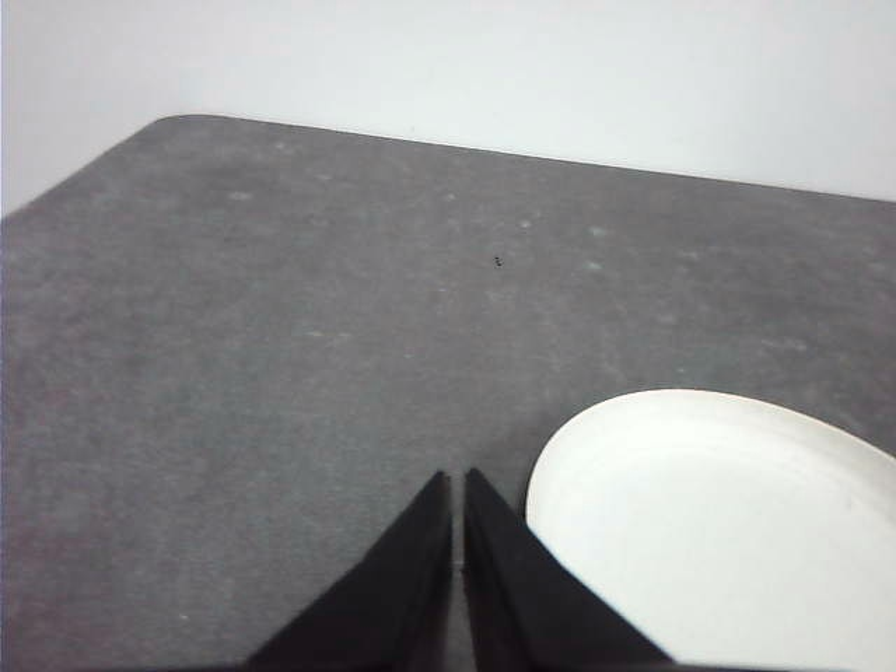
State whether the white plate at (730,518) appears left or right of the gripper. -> right
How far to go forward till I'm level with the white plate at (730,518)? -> 14.1 cm
